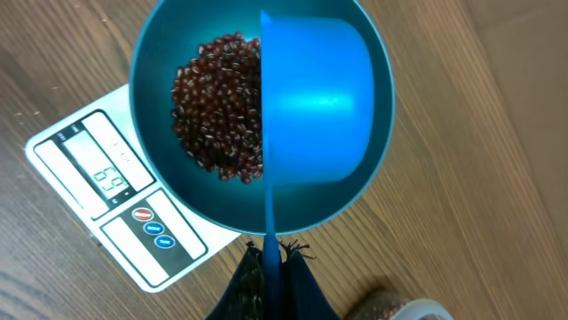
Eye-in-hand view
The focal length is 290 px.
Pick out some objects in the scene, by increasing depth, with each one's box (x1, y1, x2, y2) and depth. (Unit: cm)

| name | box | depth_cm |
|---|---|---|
| teal bowl | [130, 0, 395, 235] | 17.9 |
| white digital kitchen scale | [26, 84, 239, 292] | 21.6 |

